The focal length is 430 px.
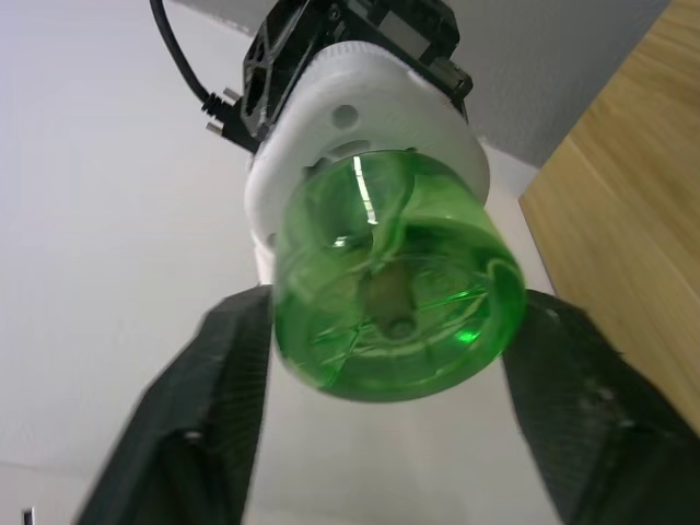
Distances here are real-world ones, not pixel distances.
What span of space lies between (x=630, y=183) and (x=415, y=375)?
47.6cm

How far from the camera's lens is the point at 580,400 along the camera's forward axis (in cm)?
6.6

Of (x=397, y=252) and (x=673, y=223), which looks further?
(x=673, y=223)

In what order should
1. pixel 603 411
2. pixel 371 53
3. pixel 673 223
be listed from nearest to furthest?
pixel 603 411 < pixel 371 53 < pixel 673 223

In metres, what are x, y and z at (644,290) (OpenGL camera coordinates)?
(0.279, -0.027, -0.404)

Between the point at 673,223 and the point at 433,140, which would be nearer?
the point at 433,140

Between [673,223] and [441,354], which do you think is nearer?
[441,354]

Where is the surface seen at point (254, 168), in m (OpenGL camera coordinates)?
(-0.024, 0.024, -0.109)

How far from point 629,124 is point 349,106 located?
19.97 inches

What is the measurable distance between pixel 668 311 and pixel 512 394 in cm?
38.0

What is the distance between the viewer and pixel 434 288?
75 mm

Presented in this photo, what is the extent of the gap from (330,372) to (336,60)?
0.069 metres

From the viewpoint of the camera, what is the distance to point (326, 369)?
0.294ft

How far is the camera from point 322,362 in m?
0.089

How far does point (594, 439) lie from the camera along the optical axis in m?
0.064

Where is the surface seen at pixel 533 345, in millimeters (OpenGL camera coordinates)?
(33, -15, -77)

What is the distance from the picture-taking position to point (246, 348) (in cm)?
7.1

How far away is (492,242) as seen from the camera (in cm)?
7.2

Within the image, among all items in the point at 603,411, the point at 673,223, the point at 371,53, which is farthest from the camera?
the point at 673,223

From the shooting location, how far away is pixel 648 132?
1.460ft

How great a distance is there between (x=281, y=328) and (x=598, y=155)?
1.827 feet

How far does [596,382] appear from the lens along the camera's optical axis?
2.53 inches
